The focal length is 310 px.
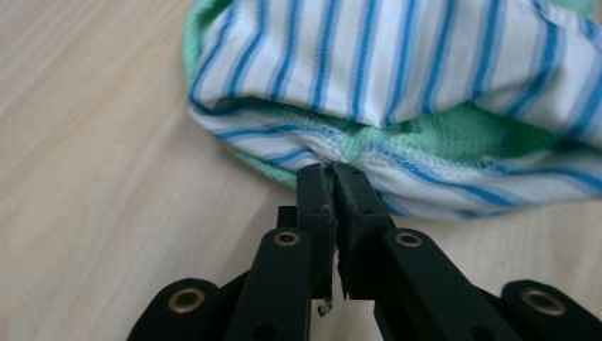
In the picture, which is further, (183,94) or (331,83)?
(183,94)

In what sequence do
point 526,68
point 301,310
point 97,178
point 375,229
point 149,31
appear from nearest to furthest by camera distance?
point 301,310, point 375,229, point 526,68, point 97,178, point 149,31

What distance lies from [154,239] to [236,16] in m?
0.08

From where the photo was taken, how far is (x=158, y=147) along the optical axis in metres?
0.12

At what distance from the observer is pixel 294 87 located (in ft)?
0.32

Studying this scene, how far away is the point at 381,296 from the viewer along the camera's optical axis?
7.2 centimetres

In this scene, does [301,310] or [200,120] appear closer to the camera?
[301,310]

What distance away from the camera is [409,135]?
0.10 meters

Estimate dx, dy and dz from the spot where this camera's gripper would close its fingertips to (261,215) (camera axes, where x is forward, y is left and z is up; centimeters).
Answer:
(0.2, 2.4, -0.9)

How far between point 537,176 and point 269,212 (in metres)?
0.09

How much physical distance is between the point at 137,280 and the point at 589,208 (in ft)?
0.56

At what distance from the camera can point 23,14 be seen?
0.14 m

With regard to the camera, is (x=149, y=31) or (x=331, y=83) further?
(x=149, y=31)

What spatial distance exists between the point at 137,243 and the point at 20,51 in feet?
0.34

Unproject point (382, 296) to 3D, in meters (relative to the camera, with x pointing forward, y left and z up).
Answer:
(0.072, -0.019, -0.029)

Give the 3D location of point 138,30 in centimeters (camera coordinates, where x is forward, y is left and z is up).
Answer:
(14.1, 7.5, 6.5)

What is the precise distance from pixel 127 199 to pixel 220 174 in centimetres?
3.6

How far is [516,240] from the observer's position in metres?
0.12

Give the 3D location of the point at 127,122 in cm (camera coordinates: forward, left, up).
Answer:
(12.6, 7.1, 2.0)

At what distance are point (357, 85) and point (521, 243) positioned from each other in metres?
0.09

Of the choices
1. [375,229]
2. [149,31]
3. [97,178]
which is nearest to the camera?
[375,229]

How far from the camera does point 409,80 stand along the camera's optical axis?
9.5 centimetres

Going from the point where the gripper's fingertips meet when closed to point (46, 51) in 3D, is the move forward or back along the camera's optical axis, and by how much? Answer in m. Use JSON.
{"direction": "forward", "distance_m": 0.022}

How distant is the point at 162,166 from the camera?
0.12 meters

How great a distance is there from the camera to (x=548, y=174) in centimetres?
8.7

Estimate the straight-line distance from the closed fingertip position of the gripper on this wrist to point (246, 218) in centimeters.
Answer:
3.2

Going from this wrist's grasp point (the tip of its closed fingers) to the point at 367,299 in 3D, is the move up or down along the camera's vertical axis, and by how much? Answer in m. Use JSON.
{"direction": "down", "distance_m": 0.024}
